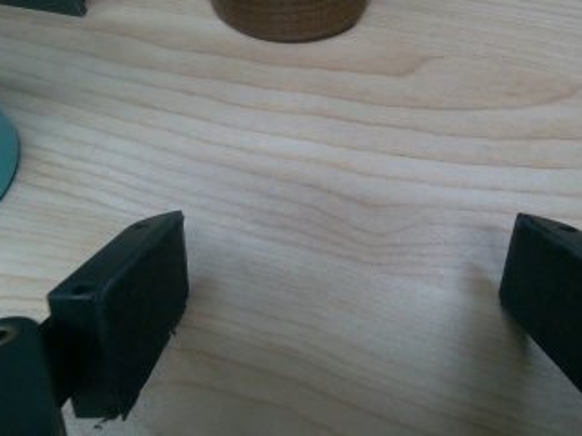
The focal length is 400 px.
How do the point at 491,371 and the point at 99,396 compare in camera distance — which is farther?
the point at 491,371

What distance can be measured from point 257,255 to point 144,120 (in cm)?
6.2

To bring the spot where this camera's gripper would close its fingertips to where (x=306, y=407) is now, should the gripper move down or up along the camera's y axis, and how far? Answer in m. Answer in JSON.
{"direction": "down", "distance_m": 0.037}

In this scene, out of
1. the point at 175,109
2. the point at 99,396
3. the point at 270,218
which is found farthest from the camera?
the point at 175,109

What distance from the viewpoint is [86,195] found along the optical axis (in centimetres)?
11.8

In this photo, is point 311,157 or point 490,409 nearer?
point 490,409

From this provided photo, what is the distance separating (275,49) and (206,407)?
0.387ft

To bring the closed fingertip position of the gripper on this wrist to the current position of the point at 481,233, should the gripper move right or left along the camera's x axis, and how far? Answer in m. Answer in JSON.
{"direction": "right", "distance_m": 0.040}

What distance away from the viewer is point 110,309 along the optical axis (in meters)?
0.060

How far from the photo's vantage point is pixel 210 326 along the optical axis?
0.324ft

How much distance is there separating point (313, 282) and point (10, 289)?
0.261 feet

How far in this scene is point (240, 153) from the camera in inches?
4.84

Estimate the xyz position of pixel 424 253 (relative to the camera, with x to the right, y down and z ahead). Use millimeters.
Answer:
(36, 10, 105)

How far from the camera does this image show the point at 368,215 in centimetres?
11.1

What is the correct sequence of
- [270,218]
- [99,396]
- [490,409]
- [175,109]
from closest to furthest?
[99,396], [490,409], [270,218], [175,109]

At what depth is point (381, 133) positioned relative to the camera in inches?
4.88

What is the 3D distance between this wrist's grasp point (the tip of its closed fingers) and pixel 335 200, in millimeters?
12

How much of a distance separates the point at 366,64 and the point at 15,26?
136 mm

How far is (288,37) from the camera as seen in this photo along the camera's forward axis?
142 millimetres

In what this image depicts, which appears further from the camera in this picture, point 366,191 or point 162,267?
point 366,191

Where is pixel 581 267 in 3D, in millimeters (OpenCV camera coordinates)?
(49, 9, 65)

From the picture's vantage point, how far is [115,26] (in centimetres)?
15.3

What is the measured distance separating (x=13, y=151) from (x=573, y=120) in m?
0.176

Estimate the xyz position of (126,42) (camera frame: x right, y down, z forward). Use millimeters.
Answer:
(-61, -65, 149)

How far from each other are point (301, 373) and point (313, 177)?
2.16 inches

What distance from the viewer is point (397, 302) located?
99 millimetres

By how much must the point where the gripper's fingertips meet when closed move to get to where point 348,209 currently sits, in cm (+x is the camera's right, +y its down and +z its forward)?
(0.3, -0.9, 0.0)
